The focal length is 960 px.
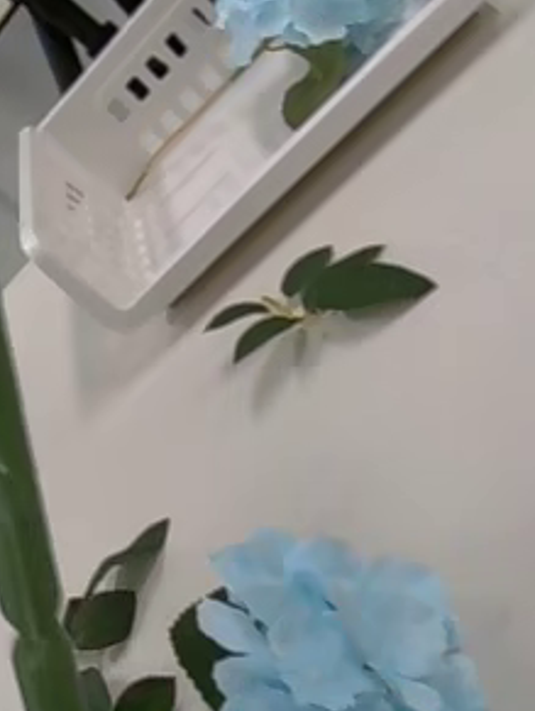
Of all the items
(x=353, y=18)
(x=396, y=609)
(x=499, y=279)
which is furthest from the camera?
(x=353, y=18)

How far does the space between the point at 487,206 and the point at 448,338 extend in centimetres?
9.0

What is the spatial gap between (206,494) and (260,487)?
4.7 cm

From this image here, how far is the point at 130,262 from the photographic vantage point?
0.817 metres

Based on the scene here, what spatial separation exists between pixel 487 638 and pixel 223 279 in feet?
1.315

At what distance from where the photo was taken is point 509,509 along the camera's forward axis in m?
0.418

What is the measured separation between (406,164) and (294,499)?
244 mm

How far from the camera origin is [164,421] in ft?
2.184

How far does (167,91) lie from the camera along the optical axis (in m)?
0.901

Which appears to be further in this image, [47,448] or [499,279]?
[47,448]

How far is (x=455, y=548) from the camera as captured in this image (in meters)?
0.424

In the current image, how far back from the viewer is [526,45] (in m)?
0.636

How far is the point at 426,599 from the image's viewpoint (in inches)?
14.93

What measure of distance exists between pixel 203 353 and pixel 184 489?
0.399 ft

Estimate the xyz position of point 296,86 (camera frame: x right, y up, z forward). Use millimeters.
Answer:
(20, 203, 792)

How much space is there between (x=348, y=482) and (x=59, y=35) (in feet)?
2.767

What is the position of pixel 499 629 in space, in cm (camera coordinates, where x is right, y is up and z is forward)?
(9.3, -10.9, 38.2)

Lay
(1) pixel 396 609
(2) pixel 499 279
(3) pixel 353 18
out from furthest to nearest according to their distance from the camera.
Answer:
(3) pixel 353 18, (2) pixel 499 279, (1) pixel 396 609

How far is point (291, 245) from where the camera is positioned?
0.691 m

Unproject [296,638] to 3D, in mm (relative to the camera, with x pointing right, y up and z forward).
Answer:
(11, -101, 337)

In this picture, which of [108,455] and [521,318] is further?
[108,455]

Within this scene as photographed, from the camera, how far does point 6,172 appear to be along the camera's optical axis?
2.380 m
